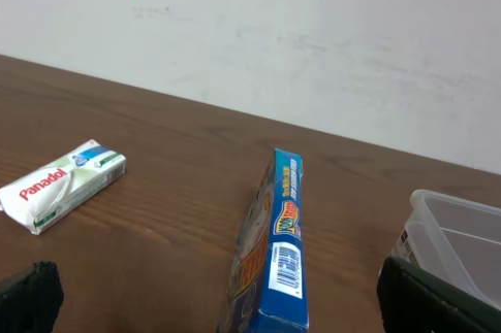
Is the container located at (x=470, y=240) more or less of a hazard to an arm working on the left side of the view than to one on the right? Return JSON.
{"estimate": "less"}
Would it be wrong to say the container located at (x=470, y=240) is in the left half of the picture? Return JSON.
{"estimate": "yes"}
